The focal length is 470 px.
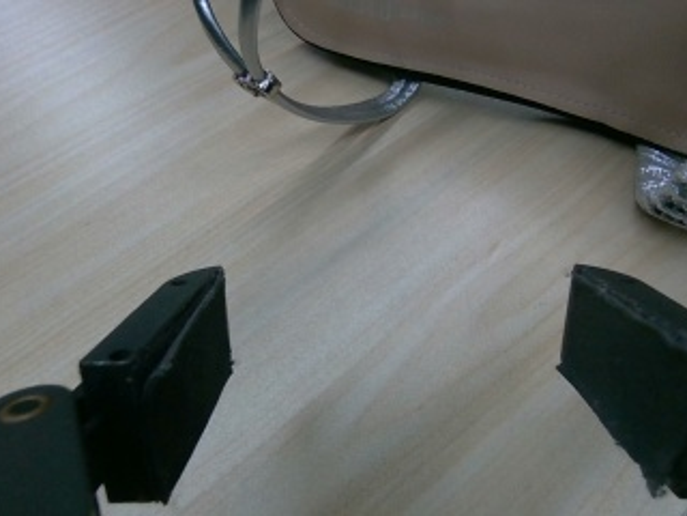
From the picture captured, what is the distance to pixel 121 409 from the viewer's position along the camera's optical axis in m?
0.066

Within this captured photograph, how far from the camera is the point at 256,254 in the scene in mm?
164

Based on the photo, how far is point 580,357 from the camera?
0.270 feet

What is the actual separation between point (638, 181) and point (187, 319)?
0.162m

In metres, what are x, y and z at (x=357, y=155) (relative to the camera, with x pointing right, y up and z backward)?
(0.006, 0.040, -0.184)

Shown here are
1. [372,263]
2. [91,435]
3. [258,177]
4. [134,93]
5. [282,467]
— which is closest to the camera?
[91,435]

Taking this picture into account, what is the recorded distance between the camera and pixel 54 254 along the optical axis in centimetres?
17.0

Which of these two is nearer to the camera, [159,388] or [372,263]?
[159,388]

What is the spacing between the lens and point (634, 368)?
70mm

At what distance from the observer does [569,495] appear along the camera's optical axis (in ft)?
0.389

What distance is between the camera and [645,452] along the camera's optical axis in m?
0.070

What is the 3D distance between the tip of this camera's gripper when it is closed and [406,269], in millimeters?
45

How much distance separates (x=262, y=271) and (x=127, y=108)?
0.354 ft

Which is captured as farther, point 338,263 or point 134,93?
point 134,93

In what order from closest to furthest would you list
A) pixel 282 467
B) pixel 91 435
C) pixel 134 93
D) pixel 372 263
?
pixel 91 435 → pixel 282 467 → pixel 372 263 → pixel 134 93

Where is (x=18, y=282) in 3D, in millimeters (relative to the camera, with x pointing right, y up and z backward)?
(-113, -9, -165)

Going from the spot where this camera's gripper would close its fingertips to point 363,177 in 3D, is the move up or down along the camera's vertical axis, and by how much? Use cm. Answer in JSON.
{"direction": "up", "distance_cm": 3.8}

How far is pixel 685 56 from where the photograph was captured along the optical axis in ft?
0.494

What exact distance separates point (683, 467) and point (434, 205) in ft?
0.389

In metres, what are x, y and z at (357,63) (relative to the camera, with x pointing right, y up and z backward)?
(0.007, 0.089, -0.213)

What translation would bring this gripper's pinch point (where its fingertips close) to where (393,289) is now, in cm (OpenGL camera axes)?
(0.3, -0.3, -4.1)

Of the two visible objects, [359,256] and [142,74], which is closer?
[359,256]

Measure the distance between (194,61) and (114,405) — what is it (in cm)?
19.6

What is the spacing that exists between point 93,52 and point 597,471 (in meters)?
0.268

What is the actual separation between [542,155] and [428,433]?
0.114 m

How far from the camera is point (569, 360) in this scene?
0.281 feet

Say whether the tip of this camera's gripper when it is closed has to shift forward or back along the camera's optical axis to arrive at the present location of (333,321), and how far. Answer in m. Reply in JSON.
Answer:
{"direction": "forward", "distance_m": 0.036}
